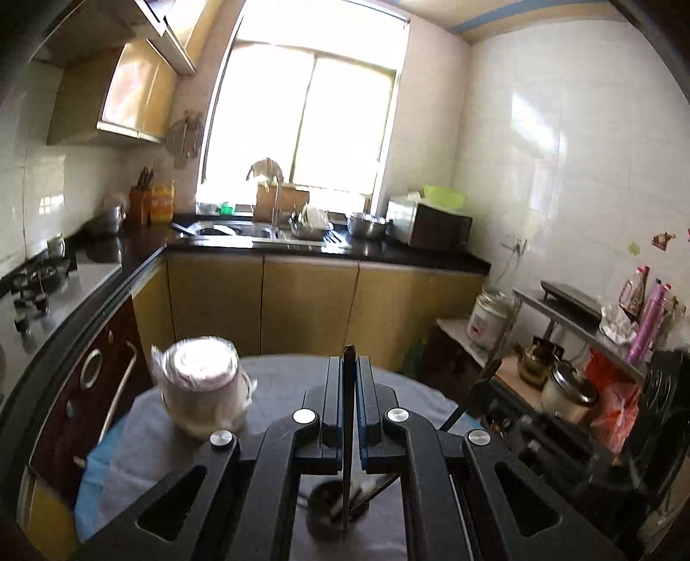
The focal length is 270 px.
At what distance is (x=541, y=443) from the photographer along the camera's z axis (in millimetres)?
90

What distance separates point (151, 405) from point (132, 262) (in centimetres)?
51.1

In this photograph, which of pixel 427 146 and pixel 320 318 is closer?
pixel 320 318

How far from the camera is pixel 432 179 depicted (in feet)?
5.662

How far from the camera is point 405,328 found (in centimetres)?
144.2

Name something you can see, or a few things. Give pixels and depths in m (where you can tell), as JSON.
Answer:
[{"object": "dark utensil cup", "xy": [336, 509], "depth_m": 0.275}, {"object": "round tabletop", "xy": [142, 436], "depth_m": 0.351}, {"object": "bright window", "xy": [310, 125]}]

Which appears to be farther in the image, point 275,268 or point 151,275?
point 275,268

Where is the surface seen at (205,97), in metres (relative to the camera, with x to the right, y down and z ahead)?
(-0.814, -1.165, 1.062)

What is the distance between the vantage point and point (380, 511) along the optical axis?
342mm

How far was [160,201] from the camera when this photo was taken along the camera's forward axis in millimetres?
1173

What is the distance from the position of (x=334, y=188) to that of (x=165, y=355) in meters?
1.504

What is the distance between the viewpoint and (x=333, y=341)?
1336mm

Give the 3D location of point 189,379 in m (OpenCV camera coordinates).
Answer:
(-0.245, 0.132, 0.354)

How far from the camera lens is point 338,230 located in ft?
5.198

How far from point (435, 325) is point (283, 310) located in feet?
2.838

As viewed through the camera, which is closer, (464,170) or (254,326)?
(254,326)

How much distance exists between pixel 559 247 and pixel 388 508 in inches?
52.69

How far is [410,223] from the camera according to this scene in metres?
1.414
